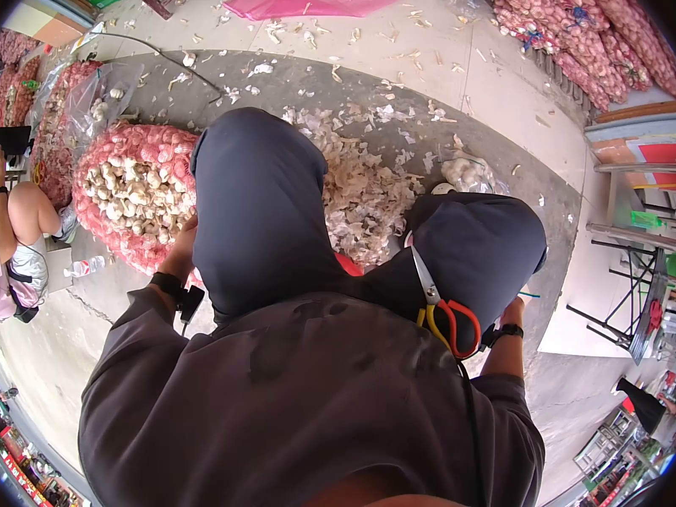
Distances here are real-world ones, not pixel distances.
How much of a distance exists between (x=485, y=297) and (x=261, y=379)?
1.078 ft

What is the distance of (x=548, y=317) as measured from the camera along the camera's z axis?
93.1 cm

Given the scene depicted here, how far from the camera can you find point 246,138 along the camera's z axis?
284 millimetres

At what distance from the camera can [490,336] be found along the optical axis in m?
0.490

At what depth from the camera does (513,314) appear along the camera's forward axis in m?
0.516

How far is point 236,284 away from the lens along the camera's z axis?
34.1 centimetres

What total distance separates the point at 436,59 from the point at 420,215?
62.1 centimetres

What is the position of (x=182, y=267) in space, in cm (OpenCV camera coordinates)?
(-27.5, 2.6, 40.1)

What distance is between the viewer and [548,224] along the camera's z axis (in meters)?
0.848

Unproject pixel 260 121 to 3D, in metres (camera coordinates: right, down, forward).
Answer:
(-0.100, -0.171, 0.296)

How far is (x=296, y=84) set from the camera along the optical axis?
2.396 feet

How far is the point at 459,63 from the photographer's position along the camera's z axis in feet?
2.340

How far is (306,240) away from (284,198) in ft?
0.245

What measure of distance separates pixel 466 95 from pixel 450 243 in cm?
74.3

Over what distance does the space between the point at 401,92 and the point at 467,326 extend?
0.774 meters

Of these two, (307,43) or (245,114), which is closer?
(245,114)

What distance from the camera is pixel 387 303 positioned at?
41.5cm

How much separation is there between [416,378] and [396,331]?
0.060 meters

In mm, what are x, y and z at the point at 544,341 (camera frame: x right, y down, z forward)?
(1060, 452, 960)
